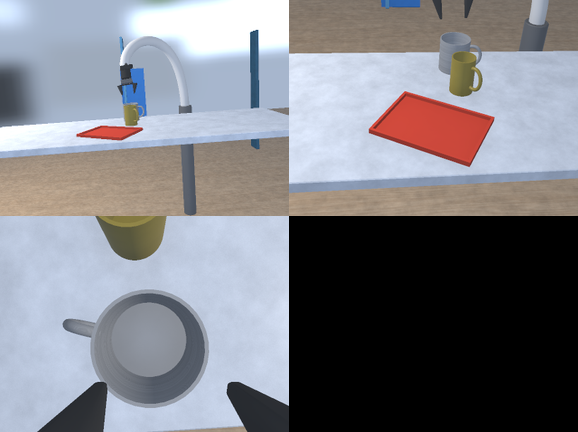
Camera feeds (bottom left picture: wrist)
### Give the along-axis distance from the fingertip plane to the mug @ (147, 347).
around 14.3 centimetres

